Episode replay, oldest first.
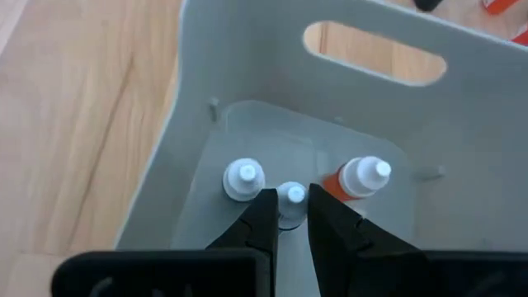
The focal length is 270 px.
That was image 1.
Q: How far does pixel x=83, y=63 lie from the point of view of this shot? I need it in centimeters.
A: 14.4
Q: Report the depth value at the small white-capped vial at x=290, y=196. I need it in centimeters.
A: 10.0
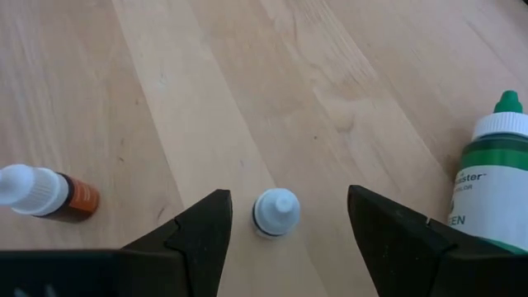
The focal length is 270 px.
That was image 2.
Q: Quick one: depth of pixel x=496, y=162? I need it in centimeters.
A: 12.0
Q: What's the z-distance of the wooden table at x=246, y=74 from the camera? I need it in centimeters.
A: 16.2
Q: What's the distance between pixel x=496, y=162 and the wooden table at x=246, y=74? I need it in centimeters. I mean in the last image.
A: 13.4
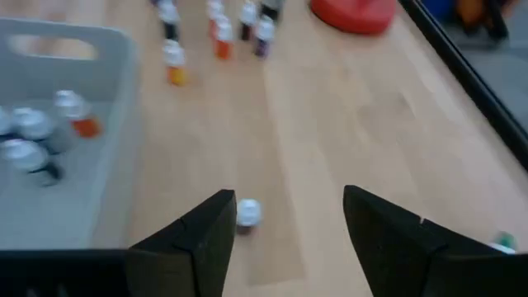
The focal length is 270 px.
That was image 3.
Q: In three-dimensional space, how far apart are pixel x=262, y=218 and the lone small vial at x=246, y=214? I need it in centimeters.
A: 4.2
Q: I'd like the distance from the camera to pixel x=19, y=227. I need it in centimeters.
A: 18.8
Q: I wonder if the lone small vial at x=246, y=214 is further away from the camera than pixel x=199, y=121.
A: No.
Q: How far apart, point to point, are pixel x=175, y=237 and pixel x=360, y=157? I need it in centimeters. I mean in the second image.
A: 11.3
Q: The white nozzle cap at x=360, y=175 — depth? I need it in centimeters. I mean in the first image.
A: 10.6
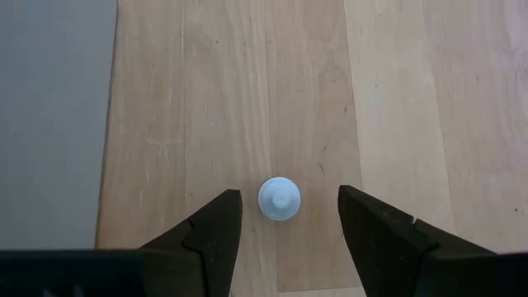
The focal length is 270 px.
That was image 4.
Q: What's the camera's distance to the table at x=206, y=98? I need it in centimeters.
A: 14.5
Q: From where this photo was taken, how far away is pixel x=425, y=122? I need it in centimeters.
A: 14.3
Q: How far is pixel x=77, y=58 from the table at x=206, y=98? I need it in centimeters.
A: 7.7
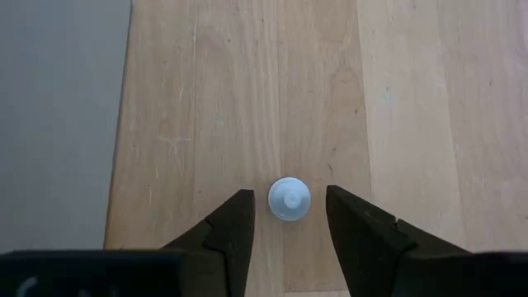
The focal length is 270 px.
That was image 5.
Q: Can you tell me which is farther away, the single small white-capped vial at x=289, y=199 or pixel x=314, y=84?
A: pixel x=314, y=84
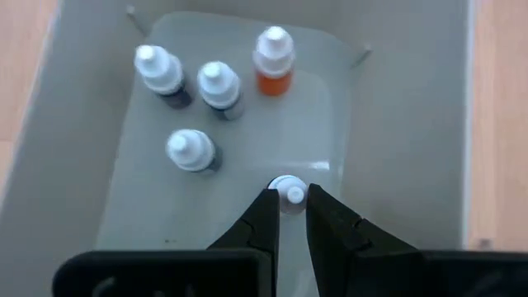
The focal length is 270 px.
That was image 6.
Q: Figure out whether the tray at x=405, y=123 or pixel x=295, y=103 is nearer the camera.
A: tray at x=405, y=123
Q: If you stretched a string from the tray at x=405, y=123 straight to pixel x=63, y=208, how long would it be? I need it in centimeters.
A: 14.0
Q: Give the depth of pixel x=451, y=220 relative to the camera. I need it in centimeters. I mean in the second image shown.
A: 12.6
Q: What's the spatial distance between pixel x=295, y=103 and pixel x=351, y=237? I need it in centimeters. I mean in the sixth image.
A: 9.4
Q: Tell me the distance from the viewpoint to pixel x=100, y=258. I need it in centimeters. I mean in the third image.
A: 3.4
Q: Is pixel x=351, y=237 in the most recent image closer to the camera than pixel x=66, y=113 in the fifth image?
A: Yes.
